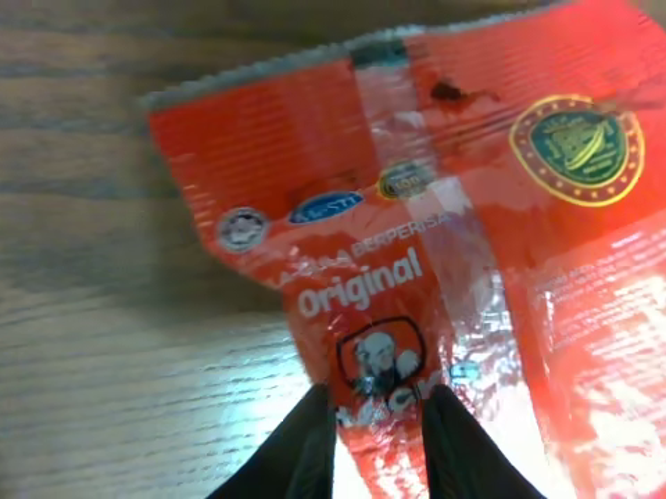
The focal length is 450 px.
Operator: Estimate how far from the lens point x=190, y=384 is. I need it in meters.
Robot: 0.118 m
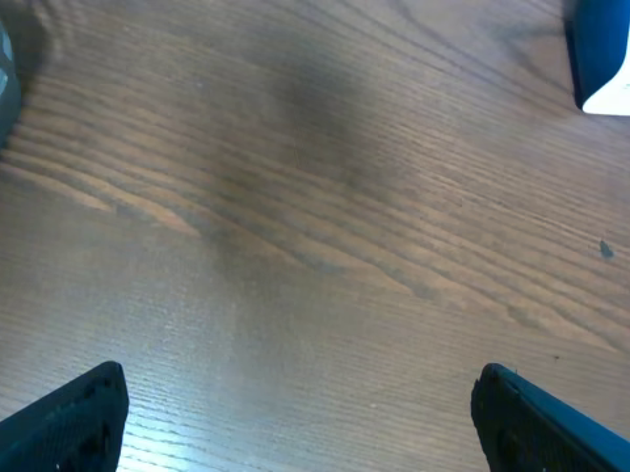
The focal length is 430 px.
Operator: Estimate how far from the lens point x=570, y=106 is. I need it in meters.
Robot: 0.390 m
